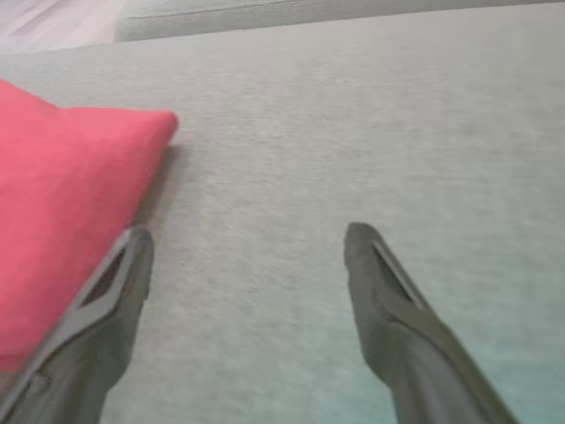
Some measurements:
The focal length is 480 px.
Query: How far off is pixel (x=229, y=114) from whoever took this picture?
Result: 24.1 centimeters
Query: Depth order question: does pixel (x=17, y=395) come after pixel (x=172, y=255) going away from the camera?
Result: no
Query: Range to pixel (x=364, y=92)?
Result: 23.6 centimeters
